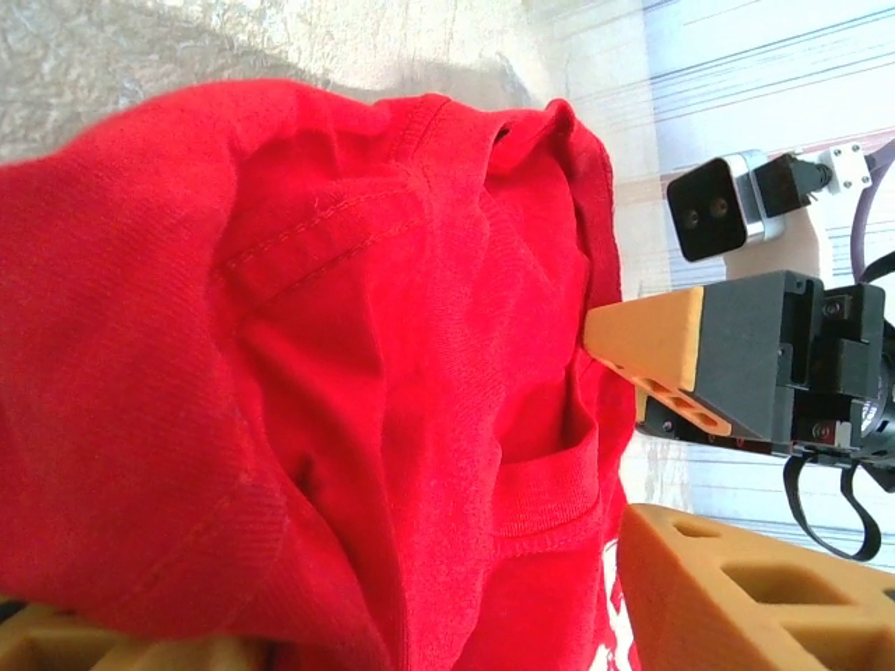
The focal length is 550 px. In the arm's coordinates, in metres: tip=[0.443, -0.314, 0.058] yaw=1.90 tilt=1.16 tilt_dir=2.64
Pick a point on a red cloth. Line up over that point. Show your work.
Red cloth: at (312, 418)
Going straight down, the gripper lands at: (405, 526)
Gap right in the picture ≈ -0.020 m
Gap up in the picture ≈ 0.018 m
Picture right, in the arm's axes = (cos(yaw), sin(yaw)) = (cos(1.90), sin(1.90)) = (-0.323, 0.946)
Picture up, in the arm's axes = (-sin(yaw), cos(yaw)) = (-0.946, -0.323)
Move = gap right × picture right + gap up × picture up = -0.020 × (-0.323, 0.946) + 0.018 × (-0.946, -0.323) = (-0.011, -0.025) m
Goal = tip + move = (0.443, -0.314) + (-0.011, -0.025) = (0.432, -0.339) m
Length of the move = √((-0.011)² + (-0.025)²) = 0.027 m
Lined up already (within 0.02 m)? 0.027 ≥ 0.02, so no
